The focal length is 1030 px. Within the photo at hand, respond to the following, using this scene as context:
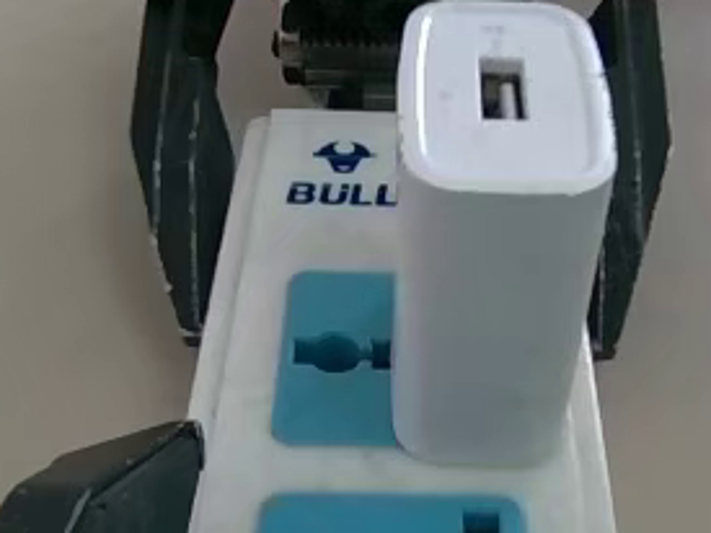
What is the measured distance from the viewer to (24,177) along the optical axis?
0.746 feet

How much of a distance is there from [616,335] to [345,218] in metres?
0.050

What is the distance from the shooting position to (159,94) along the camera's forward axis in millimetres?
193

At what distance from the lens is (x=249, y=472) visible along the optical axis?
0.418 feet

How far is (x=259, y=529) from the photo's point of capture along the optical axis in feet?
0.398

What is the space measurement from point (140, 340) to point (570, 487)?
0.319ft

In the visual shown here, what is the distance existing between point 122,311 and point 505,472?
98 mm

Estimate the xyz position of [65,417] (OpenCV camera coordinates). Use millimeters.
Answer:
(-50, 27, 180)

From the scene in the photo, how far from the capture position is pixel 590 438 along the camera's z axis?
13.0 centimetres

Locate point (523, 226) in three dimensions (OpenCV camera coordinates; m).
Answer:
(0.017, -0.004, 0.101)

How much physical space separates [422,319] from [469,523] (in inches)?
1.10

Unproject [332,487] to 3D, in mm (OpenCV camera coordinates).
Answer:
(-3, 27, 125)

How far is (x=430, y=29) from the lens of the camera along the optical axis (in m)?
0.118

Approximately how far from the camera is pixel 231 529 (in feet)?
0.398

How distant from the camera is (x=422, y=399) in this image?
0.120 meters

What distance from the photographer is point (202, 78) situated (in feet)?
0.641
